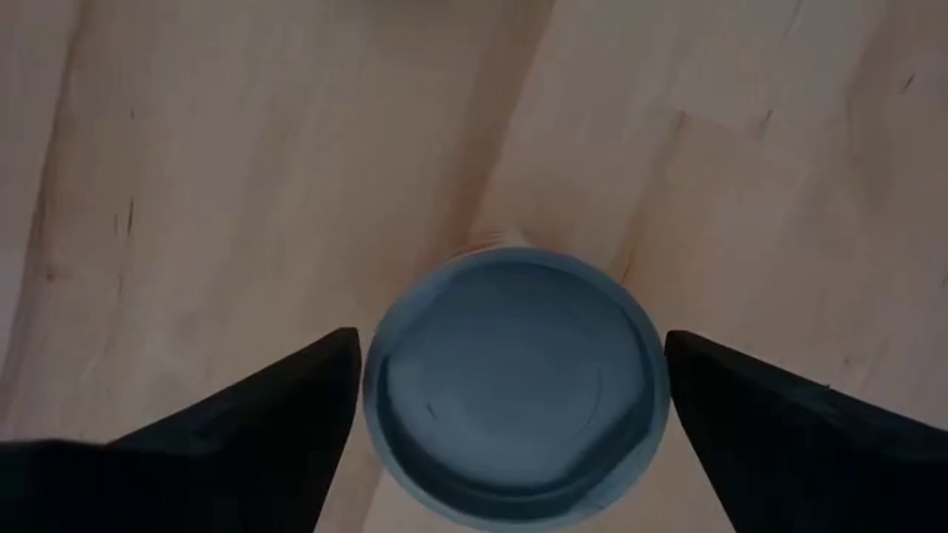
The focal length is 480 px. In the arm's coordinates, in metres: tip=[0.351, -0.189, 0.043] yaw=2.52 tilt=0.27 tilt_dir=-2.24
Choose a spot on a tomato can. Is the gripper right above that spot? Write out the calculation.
Tomato can: pixel (511, 388)
Going straight down, the gripper lands at: (521, 354)
Offset right in the image ≈ -0.002 m
Offset up in the image ≈ -0.008 m
Image right, in the arm's axes = (cos(yaw), sin(yaw)) = (cos(2.52), sin(2.52)) = (-0.813, 0.582)
Image up, in the arm's axes = (-sin(yaw), cos(yaw)) = (-0.582, -0.813)
Move = offset right × image right + offset up × image up = -0.002 × (-0.813, 0.582) + (-0.008) × (-0.582, -0.813) = (0.006, 0.005) m
Goal = tip + move = (0.351, -0.189) + (0.006, 0.005) = (0.357, -0.184) m
Distance to move = √(0.006² + 0.005²) = 0.008 m
Lined up (within 0.02 m)? 0.008 < 0.02, so yes
